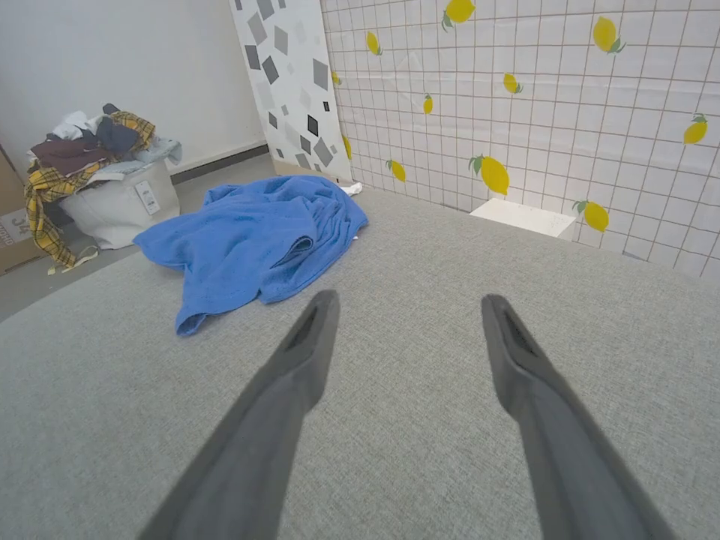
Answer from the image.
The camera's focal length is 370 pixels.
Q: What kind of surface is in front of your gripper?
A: A flat, speckled grey surface
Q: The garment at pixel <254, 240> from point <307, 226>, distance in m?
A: about 0.056 m
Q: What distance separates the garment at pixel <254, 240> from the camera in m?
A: about 0.360 m
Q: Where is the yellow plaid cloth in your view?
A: On the white bin, hanging over its side
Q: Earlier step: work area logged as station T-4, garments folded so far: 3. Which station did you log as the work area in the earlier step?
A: The work area was logged as station T-4.
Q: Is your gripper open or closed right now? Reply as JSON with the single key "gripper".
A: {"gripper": "open"}
